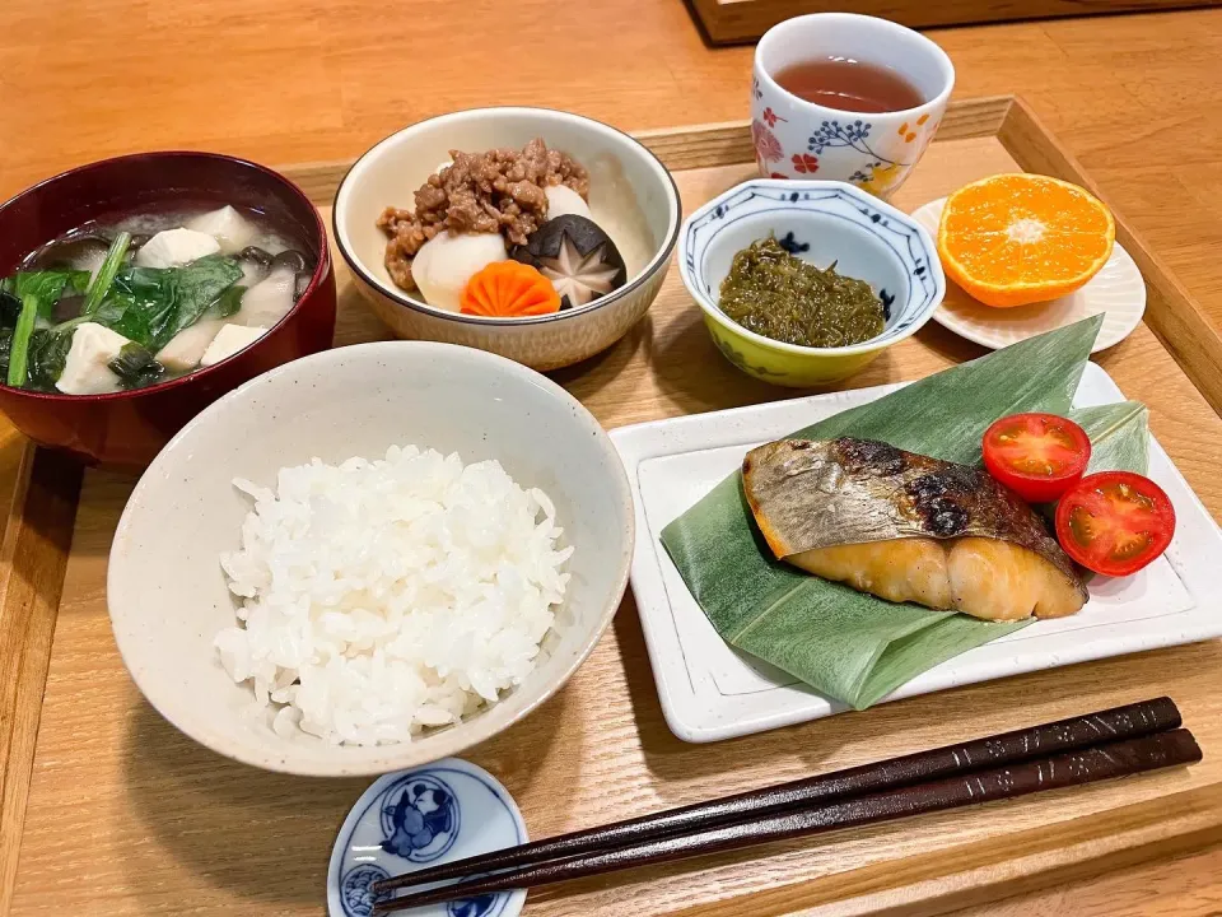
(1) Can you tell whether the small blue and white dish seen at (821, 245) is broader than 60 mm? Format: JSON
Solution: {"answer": true}
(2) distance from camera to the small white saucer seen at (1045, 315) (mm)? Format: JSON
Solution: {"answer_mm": 374}
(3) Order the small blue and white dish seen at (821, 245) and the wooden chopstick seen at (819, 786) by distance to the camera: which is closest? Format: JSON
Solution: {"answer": "wooden chopstick"}
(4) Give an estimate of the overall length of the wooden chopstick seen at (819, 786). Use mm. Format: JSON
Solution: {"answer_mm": 199}
